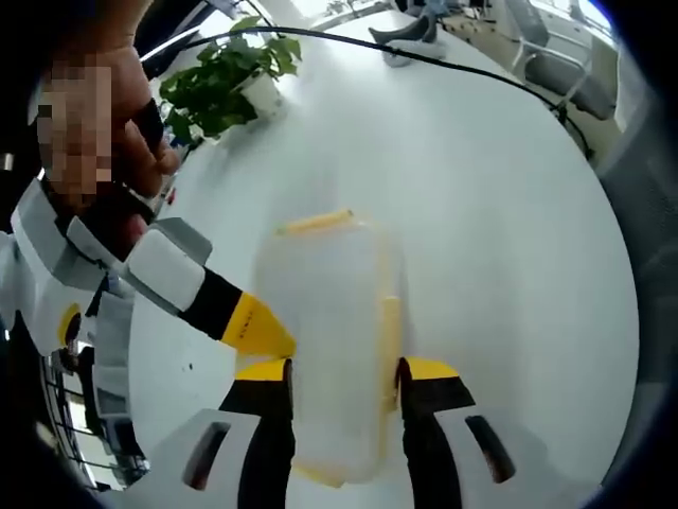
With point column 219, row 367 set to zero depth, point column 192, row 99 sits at 0.06 m.
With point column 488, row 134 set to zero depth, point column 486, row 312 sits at -0.05 m.
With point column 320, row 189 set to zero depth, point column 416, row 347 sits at -0.11 m.
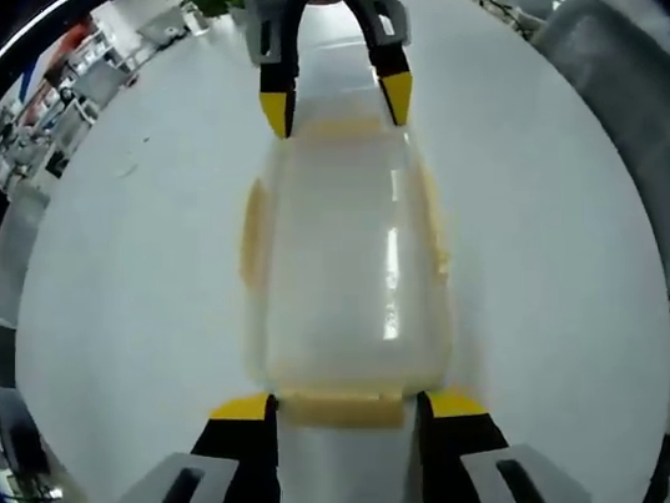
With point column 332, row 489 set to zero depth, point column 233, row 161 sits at 0.11 m.
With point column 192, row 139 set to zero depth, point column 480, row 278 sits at -0.11 m.
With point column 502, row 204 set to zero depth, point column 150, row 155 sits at 0.11 m.
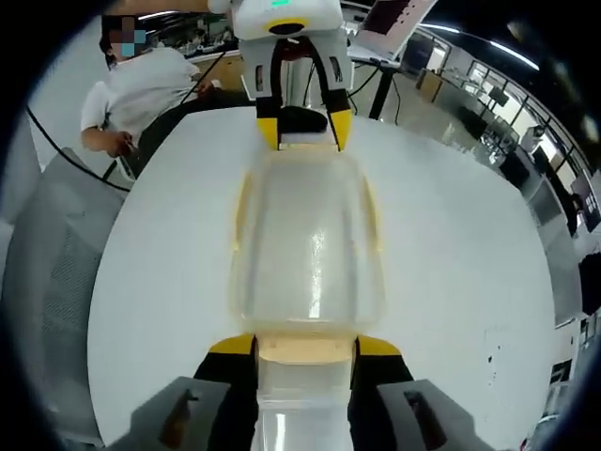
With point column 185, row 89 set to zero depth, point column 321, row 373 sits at -0.33 m.
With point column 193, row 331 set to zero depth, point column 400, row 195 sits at 0.10 m.
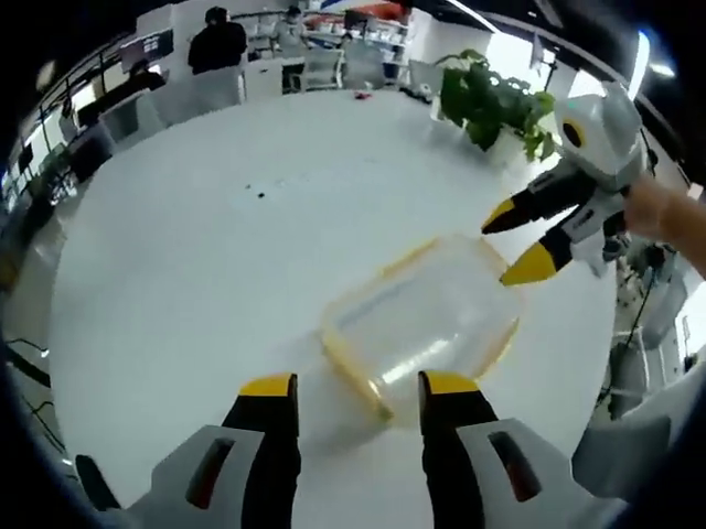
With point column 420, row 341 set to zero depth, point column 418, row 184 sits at 0.16 m.
